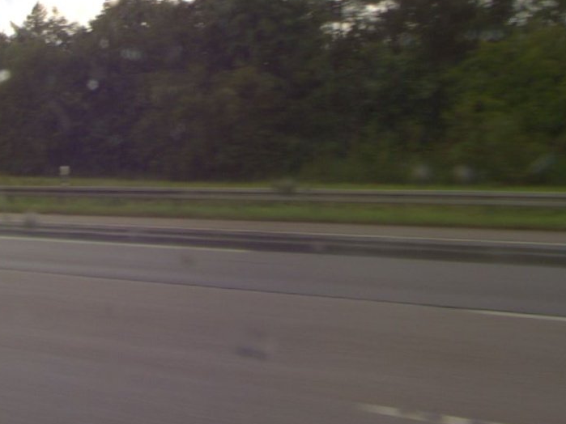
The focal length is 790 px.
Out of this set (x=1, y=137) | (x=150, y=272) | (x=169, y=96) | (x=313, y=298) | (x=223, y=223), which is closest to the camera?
(x=313, y=298)

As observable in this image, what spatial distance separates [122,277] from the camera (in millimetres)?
10136

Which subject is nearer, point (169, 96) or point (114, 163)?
point (169, 96)

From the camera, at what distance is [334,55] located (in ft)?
128

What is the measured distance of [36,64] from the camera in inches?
1463

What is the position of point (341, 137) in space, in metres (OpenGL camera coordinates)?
(2.39, 3.13, -35.76)

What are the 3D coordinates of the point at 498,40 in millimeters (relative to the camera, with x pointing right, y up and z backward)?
(8848, 7053, -36091)

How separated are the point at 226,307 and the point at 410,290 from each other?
98.7 inches

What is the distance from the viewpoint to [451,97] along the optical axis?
3546 cm

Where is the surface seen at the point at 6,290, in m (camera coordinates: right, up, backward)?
(-3.16, -0.90, -8.81)

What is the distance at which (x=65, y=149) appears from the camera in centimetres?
3820

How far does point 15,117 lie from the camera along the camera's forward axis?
3724 centimetres

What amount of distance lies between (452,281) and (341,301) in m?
2.20

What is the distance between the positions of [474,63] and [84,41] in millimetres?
17639

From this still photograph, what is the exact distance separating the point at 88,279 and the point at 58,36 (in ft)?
114

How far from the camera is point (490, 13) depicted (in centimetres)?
4106

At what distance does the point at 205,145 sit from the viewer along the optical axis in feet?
107

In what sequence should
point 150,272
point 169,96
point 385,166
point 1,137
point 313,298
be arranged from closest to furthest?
1. point 313,298
2. point 150,272
3. point 385,166
4. point 169,96
5. point 1,137

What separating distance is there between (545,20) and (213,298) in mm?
34233

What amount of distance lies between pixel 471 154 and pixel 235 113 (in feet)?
28.1

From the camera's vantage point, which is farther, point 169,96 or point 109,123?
point 109,123

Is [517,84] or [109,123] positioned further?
[109,123]

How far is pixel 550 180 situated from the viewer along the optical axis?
29.7 metres
